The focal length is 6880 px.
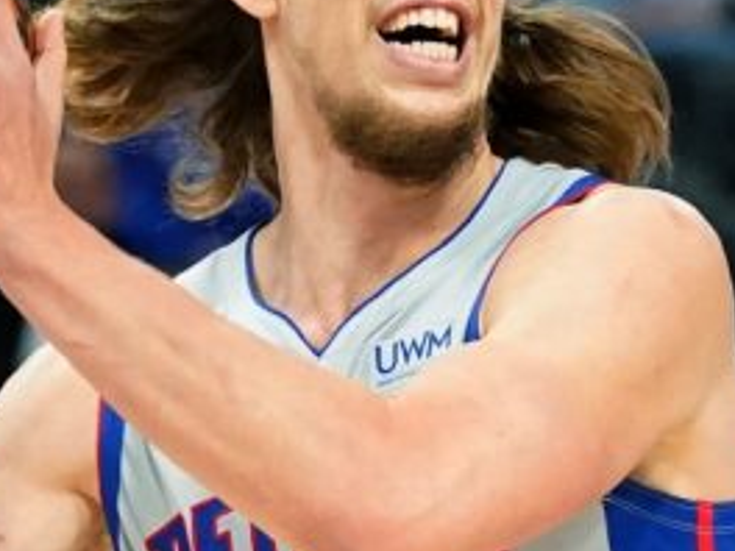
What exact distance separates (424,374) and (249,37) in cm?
207

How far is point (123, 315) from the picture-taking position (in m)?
6.99

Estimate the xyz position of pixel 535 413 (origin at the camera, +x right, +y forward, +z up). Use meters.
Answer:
(0.18, 7.43, -0.15)

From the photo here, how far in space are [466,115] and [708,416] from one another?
53cm

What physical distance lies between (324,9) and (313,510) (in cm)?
164

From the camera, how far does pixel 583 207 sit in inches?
325

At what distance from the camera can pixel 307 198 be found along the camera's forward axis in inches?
348

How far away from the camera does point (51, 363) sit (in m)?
8.98

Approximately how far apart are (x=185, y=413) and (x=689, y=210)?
1.38 metres

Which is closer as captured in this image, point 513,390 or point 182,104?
point 513,390

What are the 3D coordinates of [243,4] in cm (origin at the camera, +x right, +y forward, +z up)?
(-16, 888, 35)

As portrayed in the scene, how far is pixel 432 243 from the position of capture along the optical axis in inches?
340

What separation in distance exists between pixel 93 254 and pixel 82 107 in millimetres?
2594

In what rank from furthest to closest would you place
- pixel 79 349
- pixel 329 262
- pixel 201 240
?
pixel 201 240 → pixel 329 262 → pixel 79 349

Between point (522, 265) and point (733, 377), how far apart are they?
32 cm

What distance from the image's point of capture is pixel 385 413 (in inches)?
283

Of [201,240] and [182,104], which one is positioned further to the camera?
[201,240]

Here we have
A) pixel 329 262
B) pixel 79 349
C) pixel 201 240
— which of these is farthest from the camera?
pixel 201 240

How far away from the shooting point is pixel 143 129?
9.62 metres

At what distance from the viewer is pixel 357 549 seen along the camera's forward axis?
708 centimetres

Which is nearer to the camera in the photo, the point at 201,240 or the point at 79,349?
the point at 79,349

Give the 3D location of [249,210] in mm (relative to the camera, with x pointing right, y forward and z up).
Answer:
(-191, 11125, 106)

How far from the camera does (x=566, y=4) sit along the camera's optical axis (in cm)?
956
